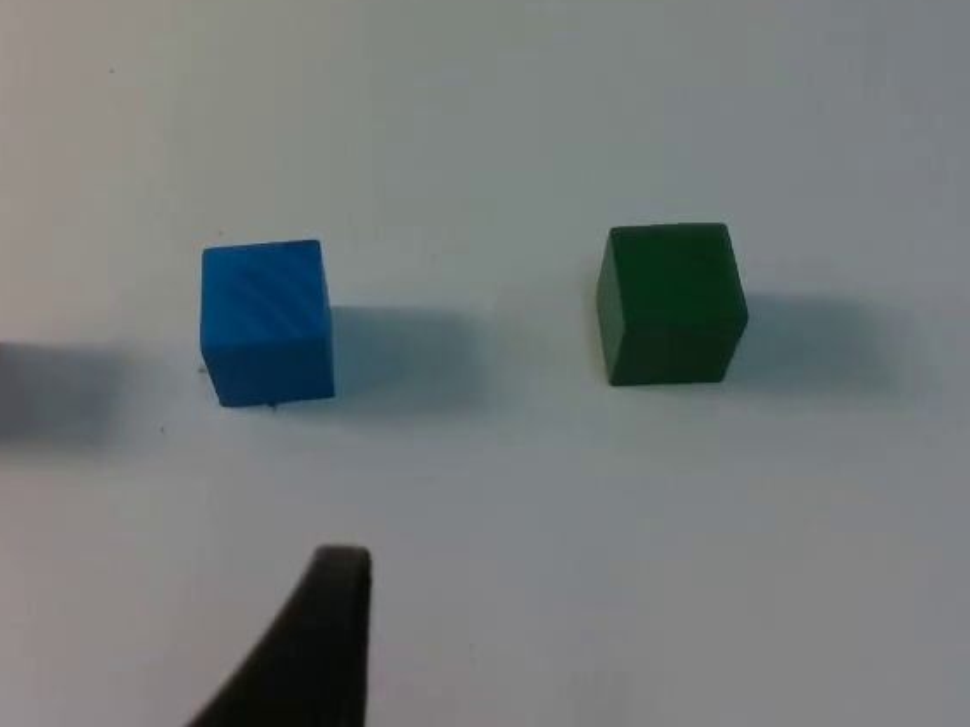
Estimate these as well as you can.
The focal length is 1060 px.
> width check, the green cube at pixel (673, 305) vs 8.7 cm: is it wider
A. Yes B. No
B
